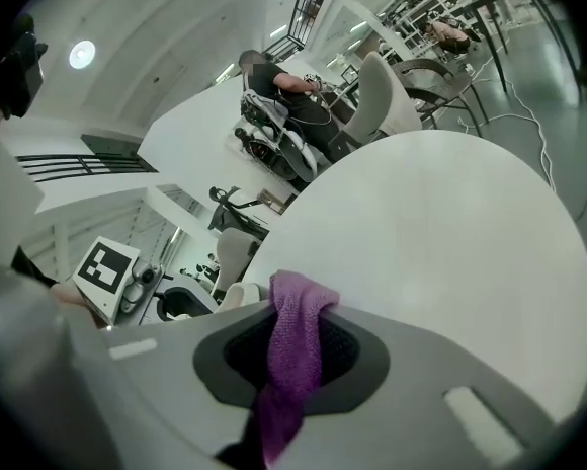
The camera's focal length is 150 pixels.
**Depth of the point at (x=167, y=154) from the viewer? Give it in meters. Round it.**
2.6 meters or so.

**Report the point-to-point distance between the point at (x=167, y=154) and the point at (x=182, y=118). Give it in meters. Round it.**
Somewhere around 0.9 meters.

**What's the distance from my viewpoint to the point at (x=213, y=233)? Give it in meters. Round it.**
It's roughly 2.5 meters from the lens.

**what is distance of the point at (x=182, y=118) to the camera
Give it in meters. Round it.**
Approximately 2.4 meters.

